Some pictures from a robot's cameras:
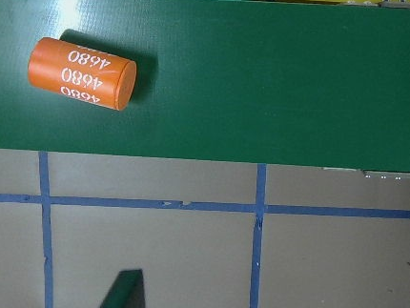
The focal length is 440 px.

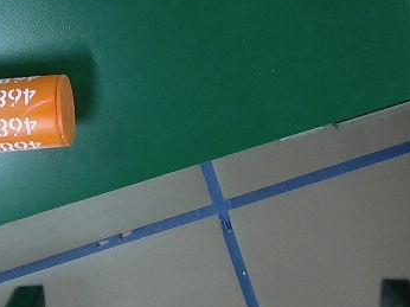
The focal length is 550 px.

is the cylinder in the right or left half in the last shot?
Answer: Left.
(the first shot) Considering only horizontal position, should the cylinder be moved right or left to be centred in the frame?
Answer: Right.
